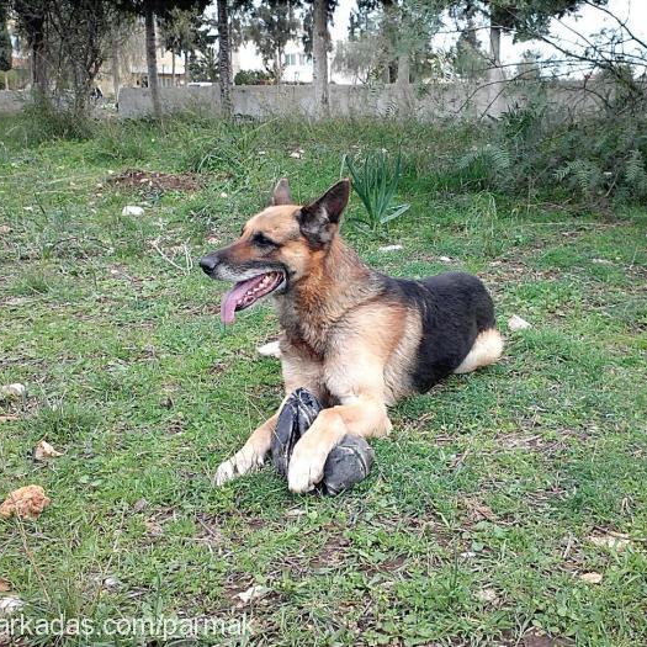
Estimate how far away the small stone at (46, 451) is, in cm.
315.6
